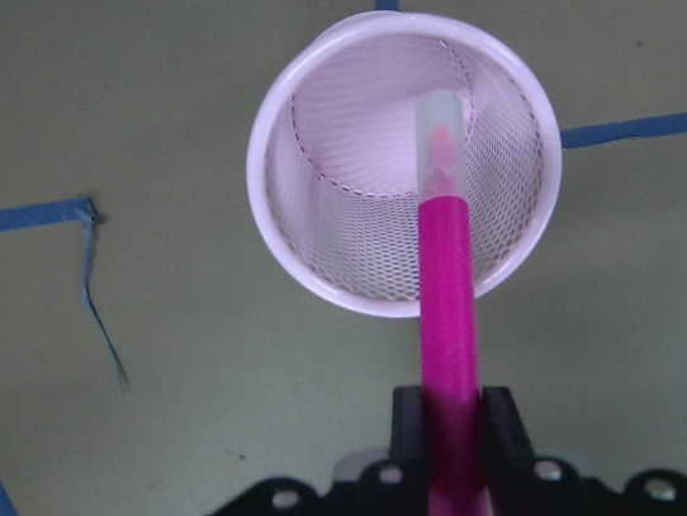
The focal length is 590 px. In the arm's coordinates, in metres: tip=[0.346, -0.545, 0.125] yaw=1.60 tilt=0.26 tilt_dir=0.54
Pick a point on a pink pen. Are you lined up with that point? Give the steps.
Pink pen: at (458, 493)
Going straight down, the gripper lands at: (451, 424)
Gap right in the image ≈ -0.003 m
Gap up in the image ≈ 0.000 m
Image right, in the arm's axes = (cos(yaw), sin(yaw)) = (cos(1.60), sin(1.60)) = (-0.029, 1.000)
Image up, in the arm's axes = (-sin(yaw), cos(yaw)) = (-1.000, -0.029)
Move = gap right · image right + gap up · image up = -0.003 · (-0.029, 1.000) + 0.000 · (-1.000, -0.029) = (0.000, -0.003) m
New position = tip + move = (0.346, -0.545) + (0.000, -0.003) = (0.346, -0.548) m
Length of the move = √(0.000² + (-0.003)²) = 0.003 m
Lined up (within 0.02 m)? 0.003 < 0.02, so yes
